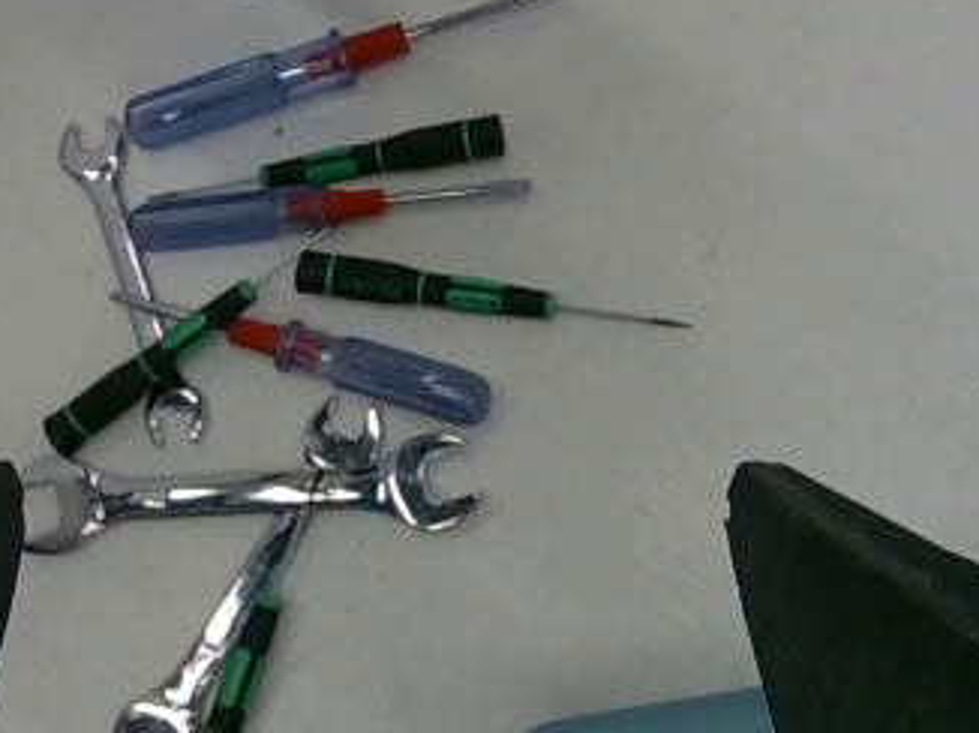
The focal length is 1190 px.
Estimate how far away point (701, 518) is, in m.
0.41
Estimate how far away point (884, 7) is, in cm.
44.8
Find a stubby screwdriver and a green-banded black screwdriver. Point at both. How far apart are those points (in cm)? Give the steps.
Stubby screwdriver: pixel (253, 88), depth ≈ 47.4 cm
Green-banded black screwdriver: pixel (112, 398), depth ≈ 44.8 cm
Offset across the image ≈ 13.2 cm
Depth offset = 47.4 - 44.8 = 2.6 cm
Total distance = sqrt(offset across the image^2 + depth offset^2) = sqrt(13.2^2 + 2.6^2) = 13.5 cm
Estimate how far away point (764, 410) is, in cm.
41.4
